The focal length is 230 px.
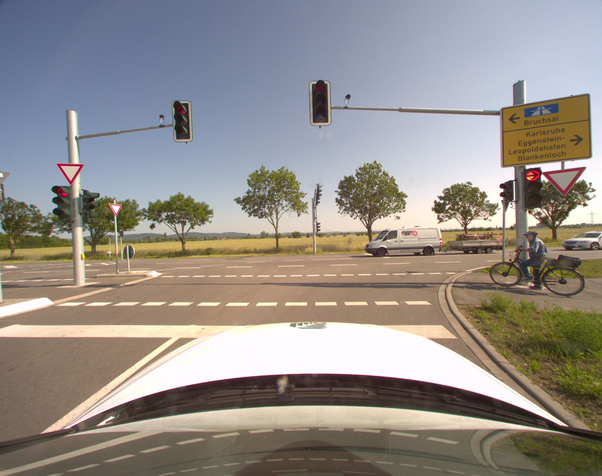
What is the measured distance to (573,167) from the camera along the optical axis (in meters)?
6.27

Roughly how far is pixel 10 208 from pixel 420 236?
195 ft

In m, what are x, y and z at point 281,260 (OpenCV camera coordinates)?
(-1.80, 1.76, 16.99)

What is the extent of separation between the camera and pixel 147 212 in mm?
32046

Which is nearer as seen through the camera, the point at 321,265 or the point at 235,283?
the point at 235,283

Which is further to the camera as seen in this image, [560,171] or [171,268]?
[171,268]

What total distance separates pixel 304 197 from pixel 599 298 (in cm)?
2994

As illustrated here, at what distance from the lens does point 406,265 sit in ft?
39.1

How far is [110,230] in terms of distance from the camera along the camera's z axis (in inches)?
1307

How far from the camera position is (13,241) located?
36448 mm

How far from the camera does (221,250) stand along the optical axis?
112 feet

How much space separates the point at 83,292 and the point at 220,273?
4470 millimetres

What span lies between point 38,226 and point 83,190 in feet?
144

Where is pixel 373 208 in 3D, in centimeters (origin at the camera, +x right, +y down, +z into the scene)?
(966, -395, 3182)

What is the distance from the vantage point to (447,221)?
124 ft

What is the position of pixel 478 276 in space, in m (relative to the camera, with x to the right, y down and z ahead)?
(6.16, 1.40, 7.99)

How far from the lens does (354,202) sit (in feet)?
113

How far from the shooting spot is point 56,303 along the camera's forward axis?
5.60 metres

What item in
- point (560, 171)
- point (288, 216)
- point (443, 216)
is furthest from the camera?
point (443, 216)

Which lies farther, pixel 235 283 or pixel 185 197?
pixel 185 197

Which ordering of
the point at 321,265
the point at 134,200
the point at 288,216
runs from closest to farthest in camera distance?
1. the point at 321,265
2. the point at 288,216
3. the point at 134,200

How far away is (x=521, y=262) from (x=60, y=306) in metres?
12.1

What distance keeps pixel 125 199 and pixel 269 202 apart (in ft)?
84.3
